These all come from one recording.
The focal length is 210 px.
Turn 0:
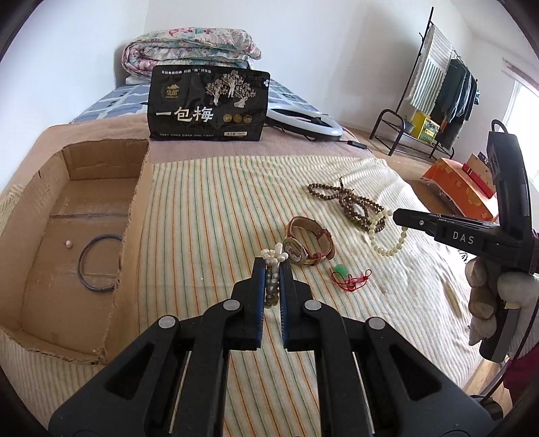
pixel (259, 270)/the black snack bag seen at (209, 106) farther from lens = the black snack bag seen at (209, 106)
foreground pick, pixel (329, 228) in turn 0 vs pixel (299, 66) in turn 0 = pixel (329, 228) in turn 0
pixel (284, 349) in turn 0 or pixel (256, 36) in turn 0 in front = pixel (284, 349) in turn 0
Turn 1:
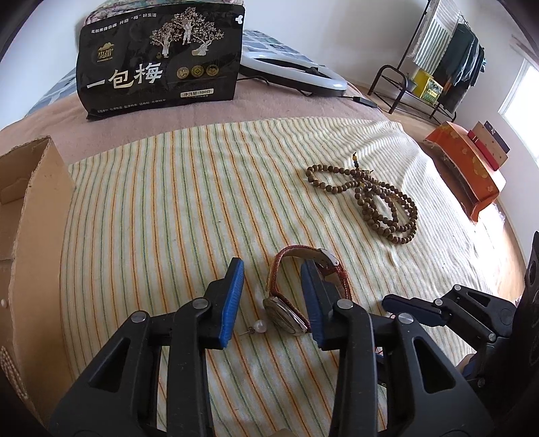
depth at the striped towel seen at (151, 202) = 149 mm
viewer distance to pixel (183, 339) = 56 mm
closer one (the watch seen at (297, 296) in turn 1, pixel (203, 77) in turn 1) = the watch seen at (297, 296) in turn 1
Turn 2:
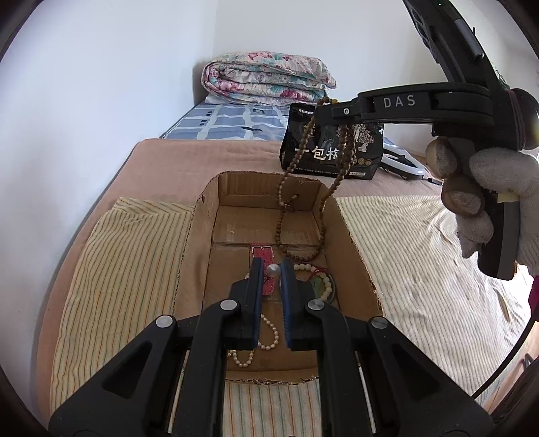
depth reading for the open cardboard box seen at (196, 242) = 213 mm
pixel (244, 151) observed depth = 502 mm
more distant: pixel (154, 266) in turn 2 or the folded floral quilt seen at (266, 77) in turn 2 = the folded floral quilt seen at (266, 77) in turn 2
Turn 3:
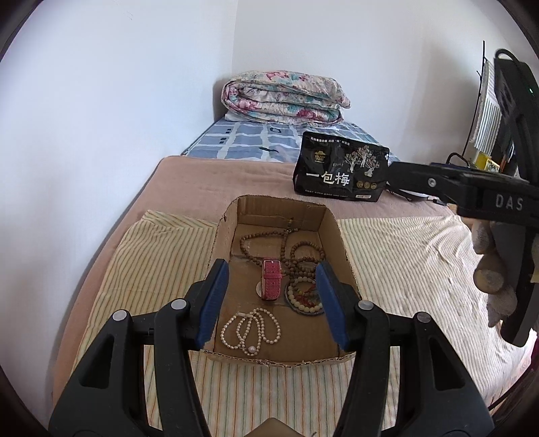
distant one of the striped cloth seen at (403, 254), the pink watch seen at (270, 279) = the striped cloth
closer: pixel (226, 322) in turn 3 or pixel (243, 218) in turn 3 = pixel (226, 322) in turn 3
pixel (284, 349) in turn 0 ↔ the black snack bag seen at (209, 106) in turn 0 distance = 400 mm
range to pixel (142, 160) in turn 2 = 416 mm
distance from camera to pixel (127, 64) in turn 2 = 309 mm
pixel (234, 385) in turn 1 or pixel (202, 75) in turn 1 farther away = pixel (202, 75) in turn 1
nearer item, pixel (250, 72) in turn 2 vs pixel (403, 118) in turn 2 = pixel (403, 118) in turn 2
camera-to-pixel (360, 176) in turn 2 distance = 464 mm
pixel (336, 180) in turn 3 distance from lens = 477 mm
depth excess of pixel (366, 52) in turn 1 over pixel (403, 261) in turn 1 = 1160 mm
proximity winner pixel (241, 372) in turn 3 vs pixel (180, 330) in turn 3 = pixel (180, 330) in turn 3
